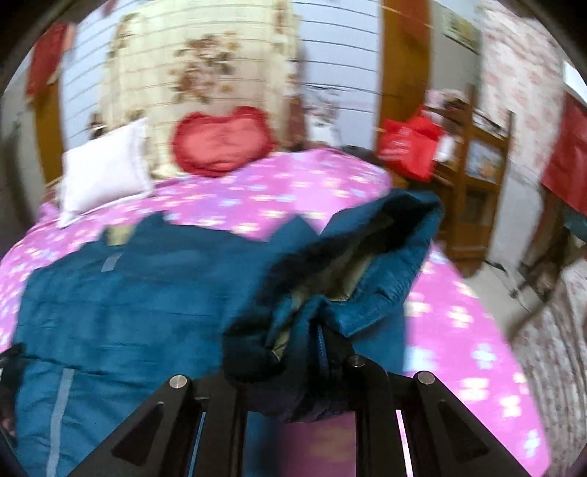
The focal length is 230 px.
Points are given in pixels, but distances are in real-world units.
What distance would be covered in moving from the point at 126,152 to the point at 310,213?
29.53 inches

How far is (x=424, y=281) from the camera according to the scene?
329mm

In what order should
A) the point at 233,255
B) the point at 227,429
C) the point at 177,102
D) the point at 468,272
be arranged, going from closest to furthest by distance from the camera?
the point at 227,429
the point at 233,255
the point at 177,102
the point at 468,272

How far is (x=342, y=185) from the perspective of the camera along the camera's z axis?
55.7cm

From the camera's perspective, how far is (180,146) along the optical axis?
30.55 inches

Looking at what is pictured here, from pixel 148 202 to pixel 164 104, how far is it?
51.0 cm

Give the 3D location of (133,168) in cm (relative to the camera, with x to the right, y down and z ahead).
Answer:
(-59.1, -33.7, 62.0)

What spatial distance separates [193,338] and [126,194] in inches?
27.86

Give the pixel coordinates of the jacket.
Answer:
(154,304)

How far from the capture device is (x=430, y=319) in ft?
0.886

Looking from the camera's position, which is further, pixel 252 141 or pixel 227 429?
pixel 252 141

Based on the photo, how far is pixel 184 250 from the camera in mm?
331

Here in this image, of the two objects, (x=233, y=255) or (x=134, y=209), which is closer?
(x=233, y=255)

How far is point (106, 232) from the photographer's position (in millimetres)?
371

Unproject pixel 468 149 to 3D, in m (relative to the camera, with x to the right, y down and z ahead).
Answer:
(0.694, -0.447, 0.628)

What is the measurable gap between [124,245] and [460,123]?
119.0 centimetres

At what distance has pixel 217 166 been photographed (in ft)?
2.581

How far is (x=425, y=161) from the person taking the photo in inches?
30.64
